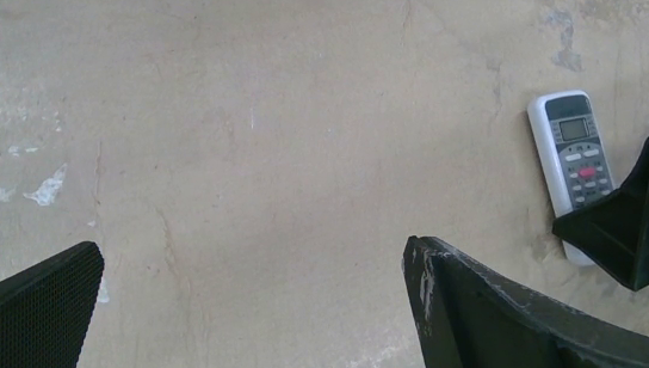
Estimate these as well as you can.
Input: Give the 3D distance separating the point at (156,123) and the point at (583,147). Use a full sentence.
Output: The point at (156,123) and the point at (583,147) are 330 mm apart.
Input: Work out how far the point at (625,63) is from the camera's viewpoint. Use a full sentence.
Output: The z-distance from the camera to the point at (625,63) is 473 mm.
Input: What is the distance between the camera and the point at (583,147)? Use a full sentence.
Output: The depth at the point at (583,147) is 421 mm.
